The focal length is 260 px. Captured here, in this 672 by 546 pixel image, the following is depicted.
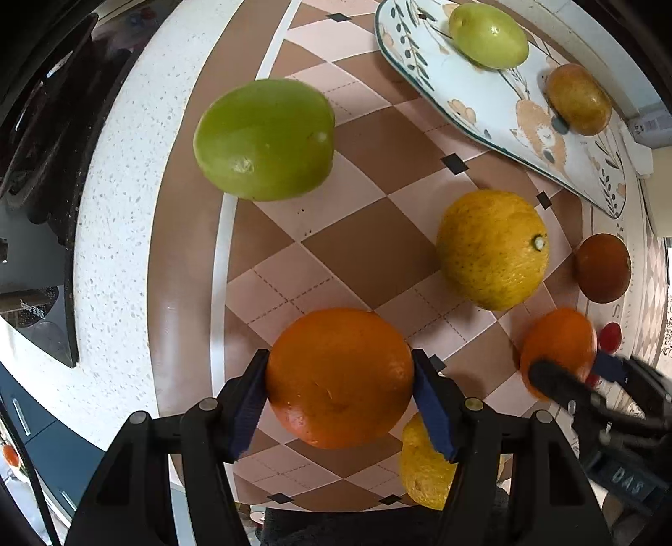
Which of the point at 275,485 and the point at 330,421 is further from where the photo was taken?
the point at 275,485

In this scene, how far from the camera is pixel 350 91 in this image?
0.121 metres

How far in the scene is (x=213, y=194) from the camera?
0.395 ft

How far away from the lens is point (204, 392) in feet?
0.421

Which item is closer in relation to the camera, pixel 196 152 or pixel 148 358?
pixel 196 152

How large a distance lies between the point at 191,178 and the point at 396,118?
0.399 ft

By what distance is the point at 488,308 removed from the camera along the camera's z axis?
0.343 feet

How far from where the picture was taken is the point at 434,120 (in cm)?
12.6

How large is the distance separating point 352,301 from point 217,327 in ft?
0.241

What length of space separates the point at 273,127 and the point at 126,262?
0.402ft

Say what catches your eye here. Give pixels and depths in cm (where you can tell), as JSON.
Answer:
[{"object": "green fruit", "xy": [264, 139], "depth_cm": 7.6}, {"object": "speckled counter", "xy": [113, 209]}, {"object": "yellow citrus", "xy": [494, 248], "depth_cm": 8.6}, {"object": "mat", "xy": [370, 248], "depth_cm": 13.0}, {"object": "orange", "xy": [340, 378], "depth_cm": 8.6}, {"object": "black stovetop", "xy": [38, 125]}]

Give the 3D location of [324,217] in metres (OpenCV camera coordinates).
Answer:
(-0.007, -0.034, 0.127)

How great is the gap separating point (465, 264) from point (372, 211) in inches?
2.17

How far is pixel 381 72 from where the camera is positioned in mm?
121

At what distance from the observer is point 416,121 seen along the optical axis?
0.412ft

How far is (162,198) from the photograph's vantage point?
11.7cm

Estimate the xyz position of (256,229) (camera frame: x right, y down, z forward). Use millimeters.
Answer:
(-41, -28, 124)
